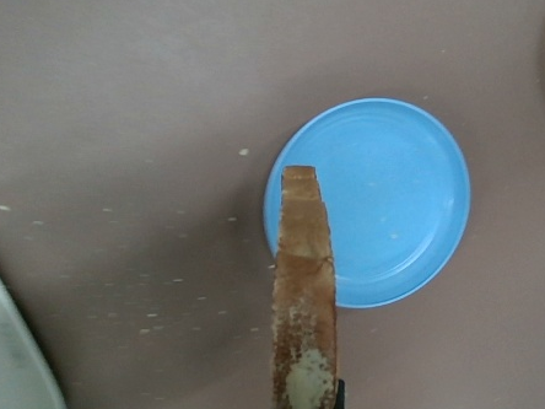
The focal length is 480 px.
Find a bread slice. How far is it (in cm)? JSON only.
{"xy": [305, 281], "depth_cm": 13.2}
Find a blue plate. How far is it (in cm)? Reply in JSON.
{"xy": [392, 171], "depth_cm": 45.6}
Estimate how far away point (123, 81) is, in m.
0.38
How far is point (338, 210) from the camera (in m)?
0.45
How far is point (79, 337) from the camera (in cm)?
42.2
